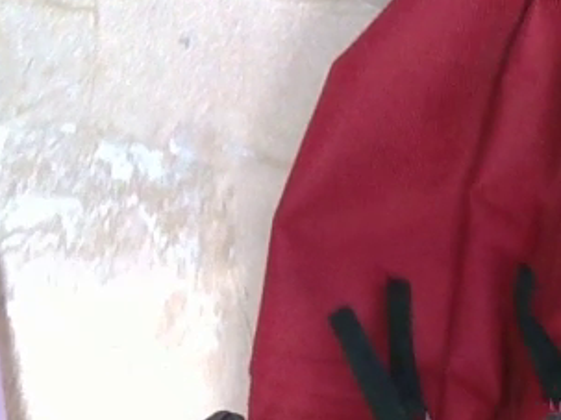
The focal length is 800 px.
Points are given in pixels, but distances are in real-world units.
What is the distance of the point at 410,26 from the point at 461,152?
0.042 m

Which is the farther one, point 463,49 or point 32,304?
point 32,304

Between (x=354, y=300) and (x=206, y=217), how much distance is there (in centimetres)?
6.2

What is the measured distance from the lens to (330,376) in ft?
0.778

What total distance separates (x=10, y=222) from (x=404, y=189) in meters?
0.124

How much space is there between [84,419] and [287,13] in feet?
0.490

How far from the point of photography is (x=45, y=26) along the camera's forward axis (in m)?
0.275

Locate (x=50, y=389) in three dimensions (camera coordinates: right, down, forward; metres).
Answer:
(-0.072, 0.058, 0.270)

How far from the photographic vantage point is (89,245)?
0.894 feet

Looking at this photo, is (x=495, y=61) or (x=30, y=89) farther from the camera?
(x=30, y=89)

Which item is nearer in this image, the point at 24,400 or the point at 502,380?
the point at 502,380

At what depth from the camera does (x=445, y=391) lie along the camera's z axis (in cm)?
23.3

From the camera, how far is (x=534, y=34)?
243 mm

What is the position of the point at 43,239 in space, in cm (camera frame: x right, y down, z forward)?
(-7.3, 1.0, 27.2)

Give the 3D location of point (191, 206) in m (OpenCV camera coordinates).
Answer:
(-0.028, -0.001, 0.275)

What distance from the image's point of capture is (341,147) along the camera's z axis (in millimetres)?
247

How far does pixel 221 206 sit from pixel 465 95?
8.9cm

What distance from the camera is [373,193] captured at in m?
0.248

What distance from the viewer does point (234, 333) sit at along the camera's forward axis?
274 millimetres

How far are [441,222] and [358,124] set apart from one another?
1.58 inches

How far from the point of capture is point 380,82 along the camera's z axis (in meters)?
0.241
